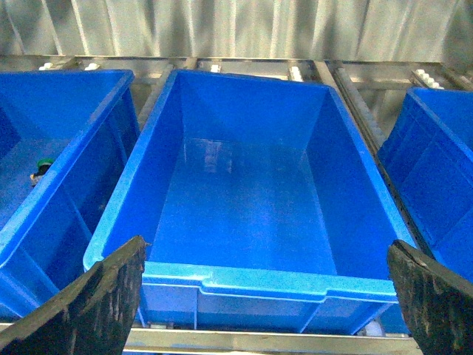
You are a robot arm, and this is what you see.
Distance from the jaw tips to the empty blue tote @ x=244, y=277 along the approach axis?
11.8 centimetres
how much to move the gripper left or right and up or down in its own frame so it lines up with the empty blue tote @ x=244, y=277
left: 0.1 centimetres, down: 14.7 centimetres
